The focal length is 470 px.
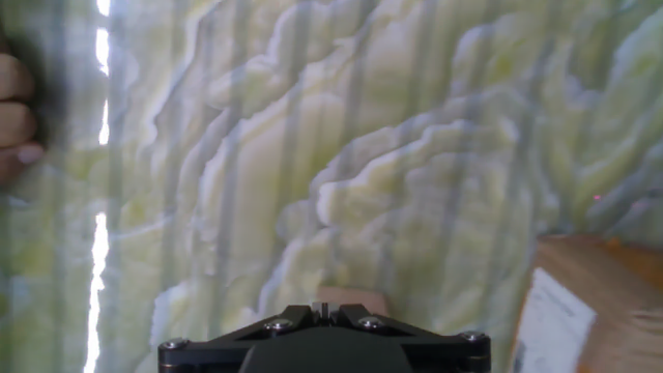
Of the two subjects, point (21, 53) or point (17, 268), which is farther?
point (17, 268)

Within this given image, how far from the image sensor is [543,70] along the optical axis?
0.304 meters

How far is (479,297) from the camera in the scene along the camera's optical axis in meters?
0.343

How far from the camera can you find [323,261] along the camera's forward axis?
339 millimetres

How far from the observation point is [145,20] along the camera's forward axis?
301mm

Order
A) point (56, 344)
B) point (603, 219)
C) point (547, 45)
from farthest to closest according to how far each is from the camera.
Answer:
1. point (56, 344)
2. point (603, 219)
3. point (547, 45)

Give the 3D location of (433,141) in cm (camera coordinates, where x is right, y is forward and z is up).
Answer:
(6.7, 31.7, 2.8)

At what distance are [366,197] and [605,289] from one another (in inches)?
5.97

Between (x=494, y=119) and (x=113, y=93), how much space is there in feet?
0.835

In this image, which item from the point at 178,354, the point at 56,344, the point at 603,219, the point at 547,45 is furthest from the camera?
the point at 56,344

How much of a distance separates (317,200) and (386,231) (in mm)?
54

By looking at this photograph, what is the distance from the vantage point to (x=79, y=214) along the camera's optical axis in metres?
0.335

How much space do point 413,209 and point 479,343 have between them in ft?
0.699

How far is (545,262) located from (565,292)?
0.034 meters

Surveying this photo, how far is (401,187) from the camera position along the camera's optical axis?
32.5 centimetres

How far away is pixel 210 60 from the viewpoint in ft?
1.006

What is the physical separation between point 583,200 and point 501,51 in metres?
0.119

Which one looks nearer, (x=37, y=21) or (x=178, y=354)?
(x=178, y=354)

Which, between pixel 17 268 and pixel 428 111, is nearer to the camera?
pixel 428 111

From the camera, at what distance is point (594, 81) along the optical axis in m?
0.305

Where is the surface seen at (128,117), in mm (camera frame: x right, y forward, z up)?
(-139, 317, 44)

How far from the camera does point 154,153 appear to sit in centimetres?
32.3

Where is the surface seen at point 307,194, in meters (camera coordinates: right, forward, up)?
(-0.019, 0.328, -0.008)
